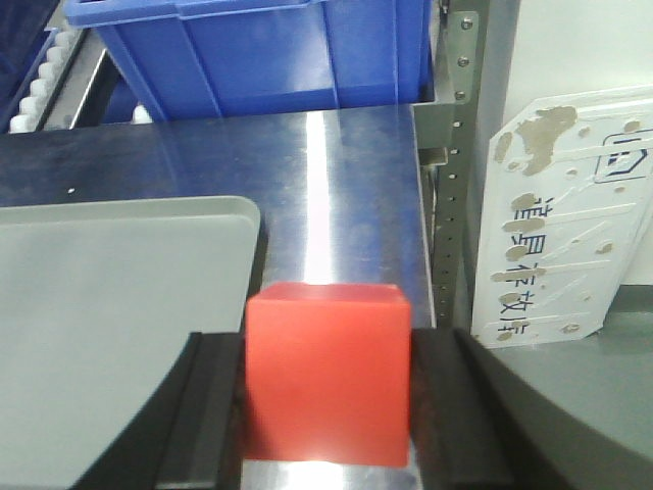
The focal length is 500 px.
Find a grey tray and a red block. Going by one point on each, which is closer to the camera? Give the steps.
Grey tray: at (107, 283), depth ≈ 42.3 cm
Red block: at (328, 361), depth ≈ 10.3 cm
Compare the depths: 10.3 < 42.3
Closer: red block
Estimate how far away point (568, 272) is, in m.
1.03
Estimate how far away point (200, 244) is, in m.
0.43
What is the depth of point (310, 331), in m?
0.10
